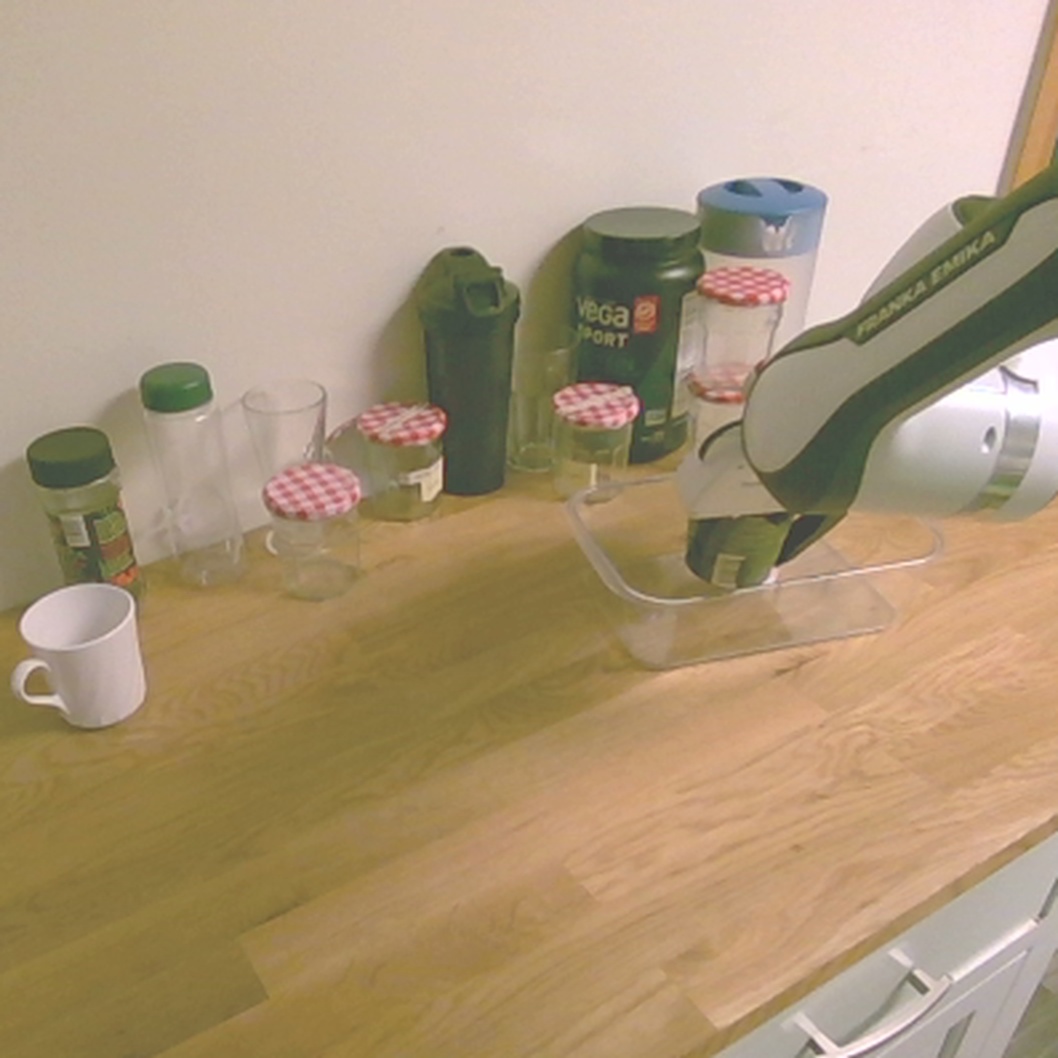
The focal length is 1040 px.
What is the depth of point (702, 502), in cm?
73.6
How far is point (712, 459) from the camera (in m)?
0.711
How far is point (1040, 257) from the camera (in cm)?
42.2
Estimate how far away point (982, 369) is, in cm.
46.5
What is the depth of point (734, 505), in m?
0.747
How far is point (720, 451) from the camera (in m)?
0.705
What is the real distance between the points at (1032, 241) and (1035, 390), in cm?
14.5
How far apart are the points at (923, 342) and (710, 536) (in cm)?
34.2
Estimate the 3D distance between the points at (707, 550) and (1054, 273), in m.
0.415
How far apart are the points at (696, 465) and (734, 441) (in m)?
0.033
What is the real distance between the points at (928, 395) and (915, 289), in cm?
4.9
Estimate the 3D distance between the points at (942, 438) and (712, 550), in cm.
28.3
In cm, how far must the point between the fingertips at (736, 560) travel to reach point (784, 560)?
3.8
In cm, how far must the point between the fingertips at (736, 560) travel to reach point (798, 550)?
4.8
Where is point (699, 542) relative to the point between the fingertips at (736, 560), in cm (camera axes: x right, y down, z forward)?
-4.0, -1.3, -3.0
